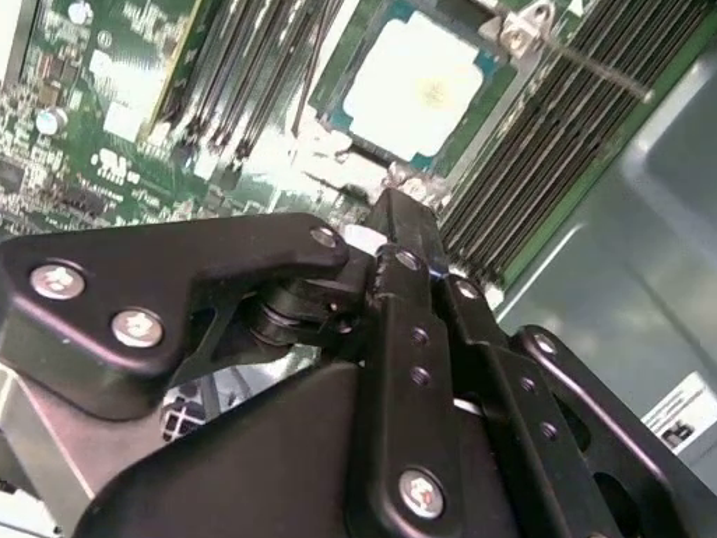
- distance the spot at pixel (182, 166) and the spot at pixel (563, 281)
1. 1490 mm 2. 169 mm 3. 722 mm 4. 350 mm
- 2
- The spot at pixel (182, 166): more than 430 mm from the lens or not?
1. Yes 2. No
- 2
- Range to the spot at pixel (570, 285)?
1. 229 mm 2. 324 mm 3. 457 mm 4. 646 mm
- 1
